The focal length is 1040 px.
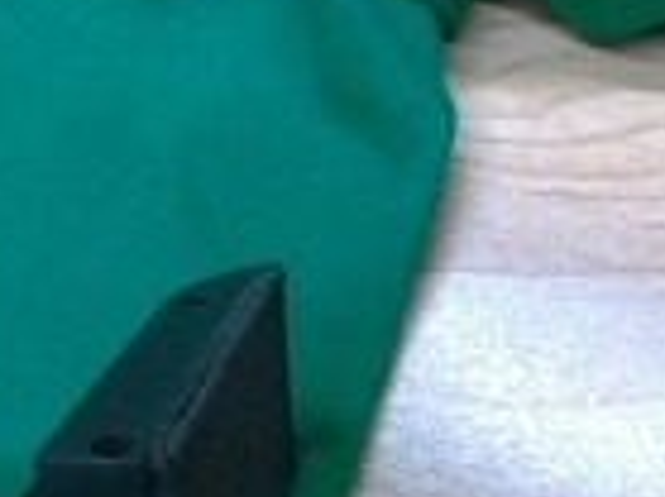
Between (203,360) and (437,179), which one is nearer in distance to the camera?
(203,360)

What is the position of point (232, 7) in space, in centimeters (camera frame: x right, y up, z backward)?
(-1.3, 3.2, -14.2)

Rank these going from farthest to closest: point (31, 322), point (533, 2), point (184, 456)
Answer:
point (533, 2)
point (31, 322)
point (184, 456)

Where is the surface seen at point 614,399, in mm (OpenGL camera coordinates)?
(30, -16, -107)

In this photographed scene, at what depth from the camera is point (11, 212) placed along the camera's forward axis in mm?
129

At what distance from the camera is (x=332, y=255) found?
4.62 inches

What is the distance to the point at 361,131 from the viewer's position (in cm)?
12.8

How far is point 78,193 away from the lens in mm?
127

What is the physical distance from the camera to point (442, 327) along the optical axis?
0.115 meters

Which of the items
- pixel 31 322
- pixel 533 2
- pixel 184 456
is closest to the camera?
pixel 184 456

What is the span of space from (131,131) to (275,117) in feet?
0.059

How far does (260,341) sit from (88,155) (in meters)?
0.054

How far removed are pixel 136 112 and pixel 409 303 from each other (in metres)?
0.045

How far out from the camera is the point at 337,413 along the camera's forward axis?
0.111 meters

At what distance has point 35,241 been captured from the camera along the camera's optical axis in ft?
0.400

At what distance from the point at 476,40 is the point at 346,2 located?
0.017m

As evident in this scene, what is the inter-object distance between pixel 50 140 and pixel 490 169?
0.182 ft

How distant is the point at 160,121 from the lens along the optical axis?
0.134 metres

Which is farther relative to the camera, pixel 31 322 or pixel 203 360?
pixel 31 322

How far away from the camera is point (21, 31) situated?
14.5 centimetres

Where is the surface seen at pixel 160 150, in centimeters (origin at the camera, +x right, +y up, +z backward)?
(-2.0, 1.2, -12.8)
